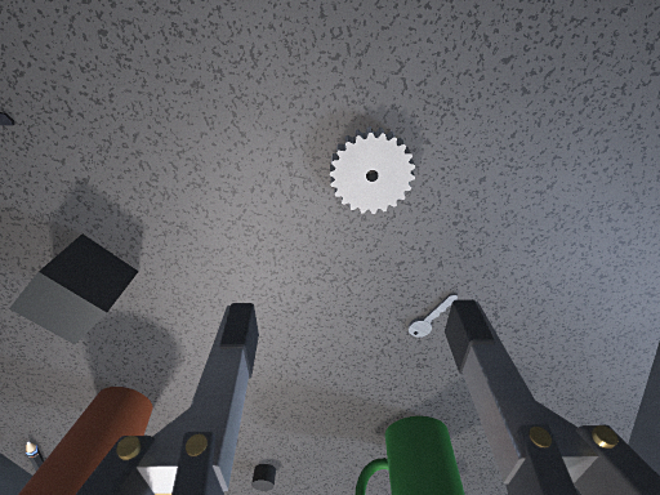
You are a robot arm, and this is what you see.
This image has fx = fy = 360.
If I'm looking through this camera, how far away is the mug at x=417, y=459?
about 0.331 metres
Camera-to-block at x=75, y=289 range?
about 0.228 metres
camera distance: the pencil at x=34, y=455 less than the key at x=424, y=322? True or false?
false
